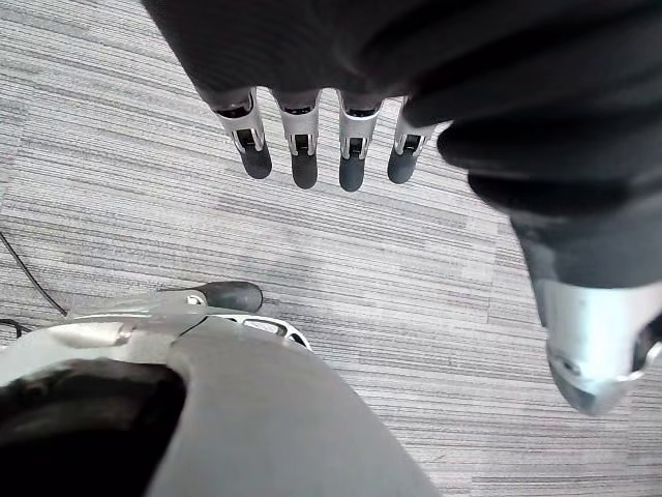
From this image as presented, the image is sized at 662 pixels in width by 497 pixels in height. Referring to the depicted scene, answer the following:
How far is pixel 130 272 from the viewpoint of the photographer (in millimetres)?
523

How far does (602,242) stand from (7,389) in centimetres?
20.1

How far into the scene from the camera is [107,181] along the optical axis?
1.694 ft

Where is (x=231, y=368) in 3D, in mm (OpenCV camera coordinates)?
(-45, 45, 130)

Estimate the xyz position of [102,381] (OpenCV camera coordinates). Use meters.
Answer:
(-0.096, 0.050, 0.127)

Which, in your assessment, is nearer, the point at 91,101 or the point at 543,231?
the point at 543,231

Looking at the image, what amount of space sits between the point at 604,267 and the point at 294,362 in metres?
0.11

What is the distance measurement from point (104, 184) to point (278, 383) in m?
0.56

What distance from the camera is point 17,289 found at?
48.8 centimetres

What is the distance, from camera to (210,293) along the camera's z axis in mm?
522

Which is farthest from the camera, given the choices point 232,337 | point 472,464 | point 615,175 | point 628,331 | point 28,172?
point 472,464

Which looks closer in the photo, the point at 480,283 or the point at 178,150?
the point at 178,150

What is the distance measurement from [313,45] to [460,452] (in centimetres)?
80.7

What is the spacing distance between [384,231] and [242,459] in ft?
1.87

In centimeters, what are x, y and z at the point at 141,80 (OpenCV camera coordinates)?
(-33.6, -29.8, 52.8)

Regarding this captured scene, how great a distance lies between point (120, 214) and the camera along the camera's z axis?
0.52 meters

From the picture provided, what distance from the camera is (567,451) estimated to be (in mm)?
739

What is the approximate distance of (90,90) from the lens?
51.2 centimetres

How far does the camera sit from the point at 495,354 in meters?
0.70

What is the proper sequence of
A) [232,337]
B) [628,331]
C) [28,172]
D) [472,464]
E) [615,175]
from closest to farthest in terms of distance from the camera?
[615,175]
[628,331]
[232,337]
[28,172]
[472,464]

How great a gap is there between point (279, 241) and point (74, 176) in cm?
34.2

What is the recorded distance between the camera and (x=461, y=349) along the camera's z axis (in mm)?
681
